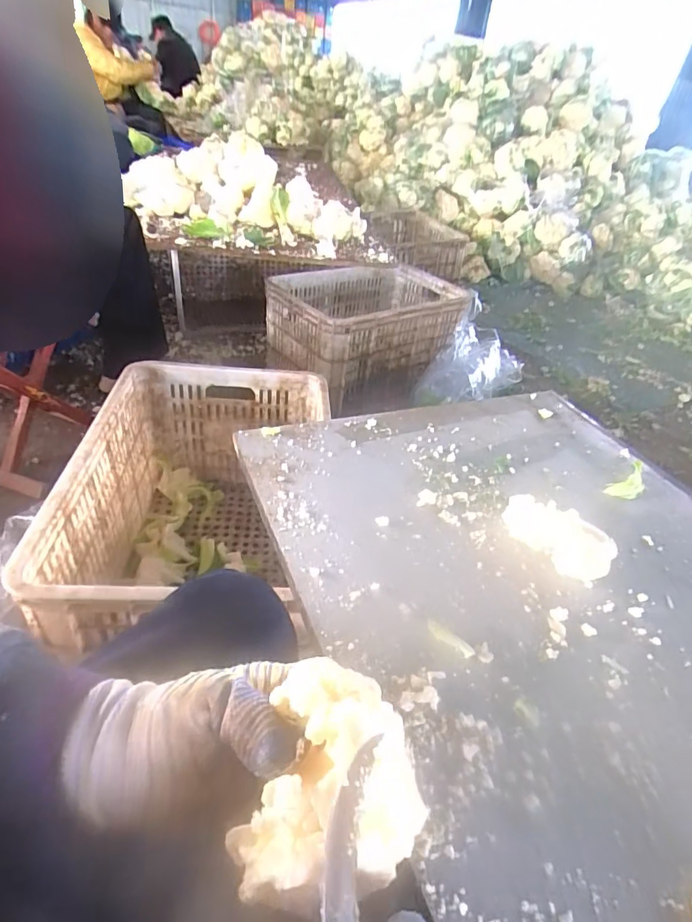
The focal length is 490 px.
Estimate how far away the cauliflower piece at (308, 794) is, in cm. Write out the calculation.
Endpoints: (310, 659), (310, 917)
Physical span: about 10.5 cm
Span in pixels = 917 - 659 = 258 px
Distance = focal length * physical span / span in pixels = 490 * 10.5 / 258 = 19.9 cm
